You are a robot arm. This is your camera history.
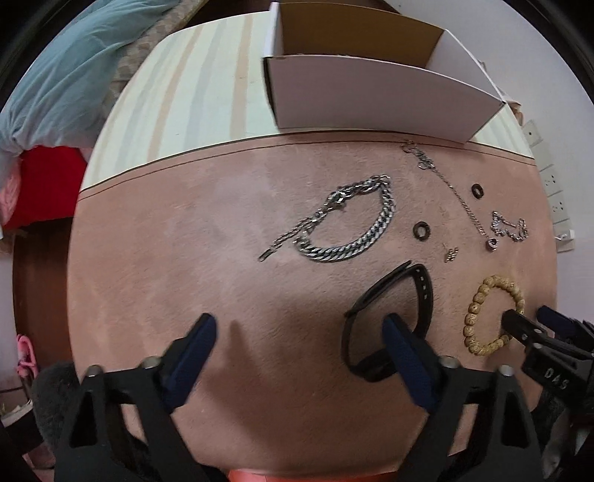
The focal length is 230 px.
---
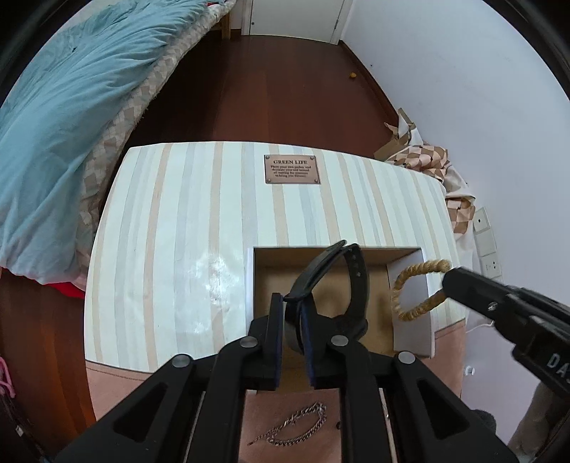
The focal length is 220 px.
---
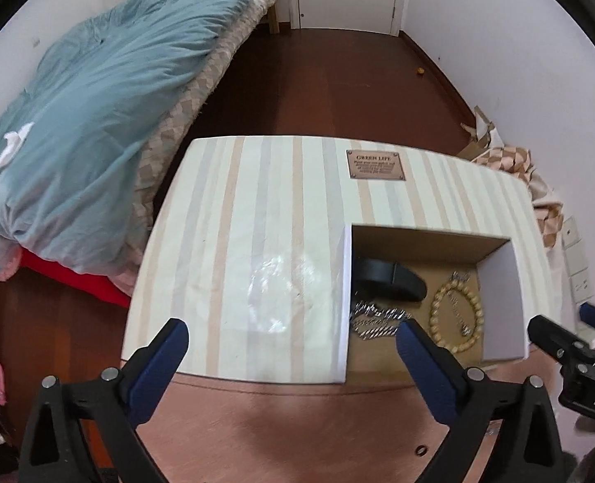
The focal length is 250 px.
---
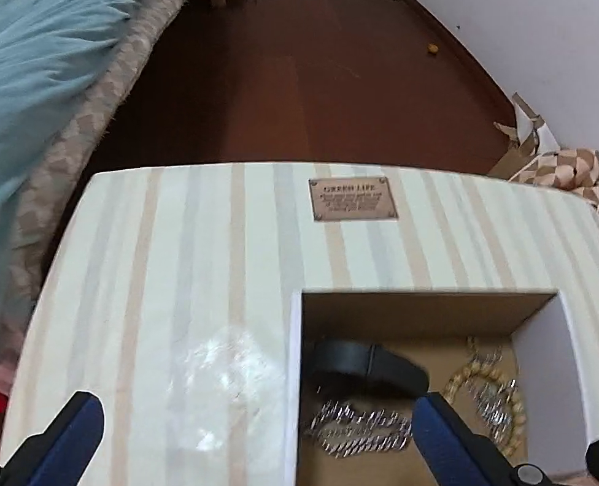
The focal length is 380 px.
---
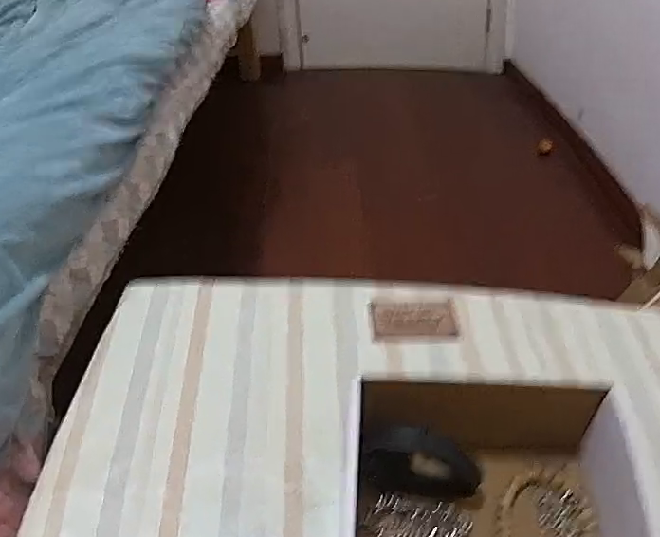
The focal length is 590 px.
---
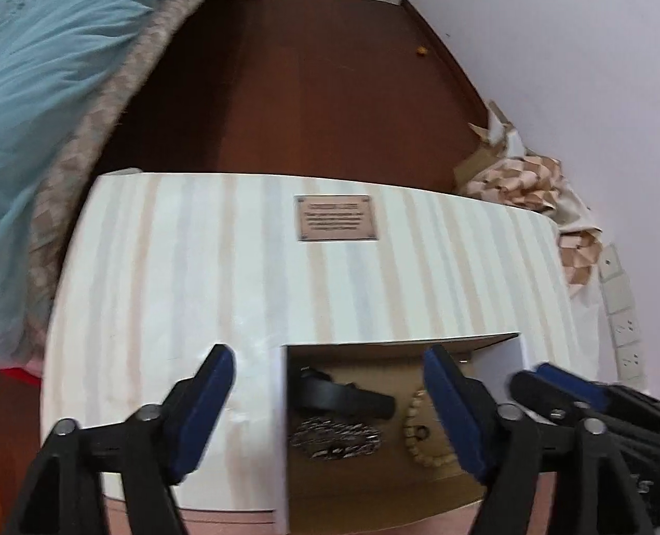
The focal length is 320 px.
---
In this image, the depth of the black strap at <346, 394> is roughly 19 cm.
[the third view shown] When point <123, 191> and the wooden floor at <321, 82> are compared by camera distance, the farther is the wooden floor at <321, 82>.
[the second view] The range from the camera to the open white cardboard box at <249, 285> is 17 cm.
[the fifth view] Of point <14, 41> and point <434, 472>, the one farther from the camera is point <14, 41>.
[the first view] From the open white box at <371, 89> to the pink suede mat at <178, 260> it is 18 cm.
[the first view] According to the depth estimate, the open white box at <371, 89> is 12 cm from the camera.
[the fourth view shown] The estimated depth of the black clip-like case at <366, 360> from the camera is 20 cm.
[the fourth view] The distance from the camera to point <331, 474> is 20 cm.
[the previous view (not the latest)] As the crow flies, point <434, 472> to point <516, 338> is 18 cm.
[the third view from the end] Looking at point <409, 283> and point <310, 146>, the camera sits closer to point <409, 283>.
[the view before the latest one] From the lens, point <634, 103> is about 139 cm away.
